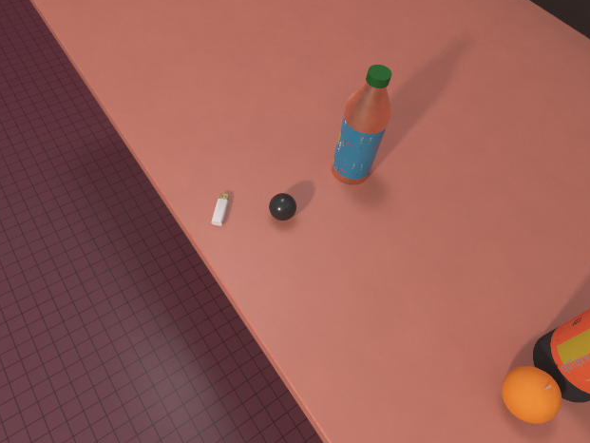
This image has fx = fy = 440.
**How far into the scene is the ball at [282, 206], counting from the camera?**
0.612 metres

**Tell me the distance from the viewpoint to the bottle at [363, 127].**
0.590 metres

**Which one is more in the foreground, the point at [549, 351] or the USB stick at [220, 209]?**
the point at [549, 351]

